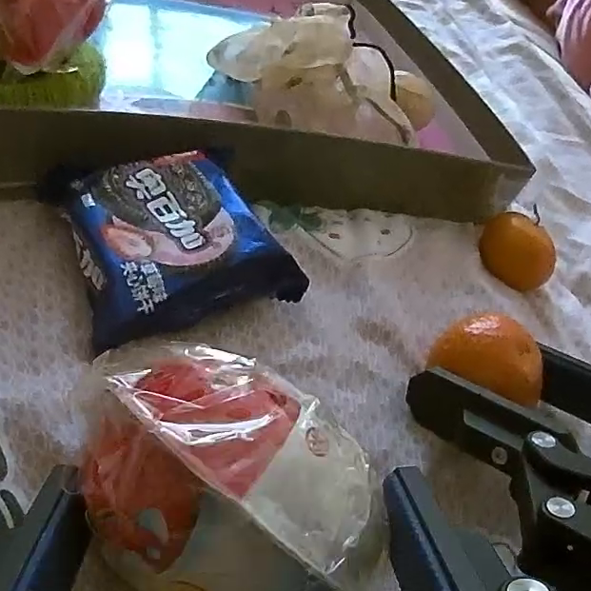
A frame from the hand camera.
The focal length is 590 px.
If someone behind the camera can't find the blue cookie pack, should I say check to the left or right of the orange at x=486, y=348?
Left

If this photo were rotated 90 degrees clockwise, would the blue cookie pack be below or above the orange at x=486, y=348?
Above

Scanning this photo from top to bottom, which of the orange at x=486, y=348 or the blue cookie pack do you reach last?
The orange

If you crop this photo a little at a time from the bottom edge, which of the orange at x=486, y=348 or the blue cookie pack gets cut off first?
The orange

